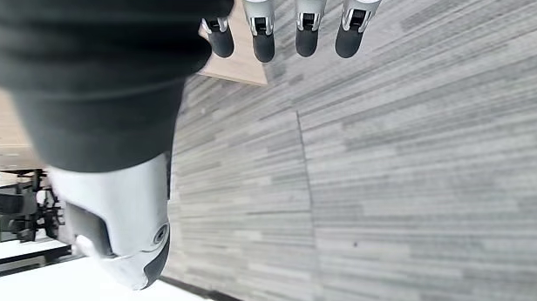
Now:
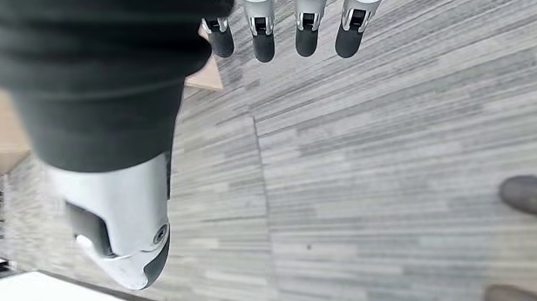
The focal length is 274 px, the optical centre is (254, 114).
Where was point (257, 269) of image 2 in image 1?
[301, 264]
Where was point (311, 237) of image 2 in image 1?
[358, 234]
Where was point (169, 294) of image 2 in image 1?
[214, 282]
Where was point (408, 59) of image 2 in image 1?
[471, 45]
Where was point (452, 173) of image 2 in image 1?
[522, 170]
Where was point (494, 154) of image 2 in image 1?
out of view
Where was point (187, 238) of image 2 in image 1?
[231, 230]
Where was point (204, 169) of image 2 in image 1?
[247, 162]
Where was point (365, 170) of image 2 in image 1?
[420, 166]
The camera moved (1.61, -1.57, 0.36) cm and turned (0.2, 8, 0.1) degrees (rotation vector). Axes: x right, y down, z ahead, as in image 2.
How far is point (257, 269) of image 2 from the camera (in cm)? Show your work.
Match in image 1: (301, 264)
Lens distortion: small
With the camera's turn undone = (301, 264) rotated by (-0.2, -8, -0.1) degrees = (263, 263)
Disparity in x = 263 - 257 = 6 px, too small to triangulate
Depth ~ 83.9 cm
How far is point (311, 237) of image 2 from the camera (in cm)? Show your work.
Match in image 1: (358, 234)
Lens distortion: small
With the camera's turn undone = (358, 234) rotated by (-0.2, -8, -0.1) degrees = (316, 230)
Disparity in y = 230 - 237 = -7 px, too small to triangulate
Depth ~ 72.7 cm
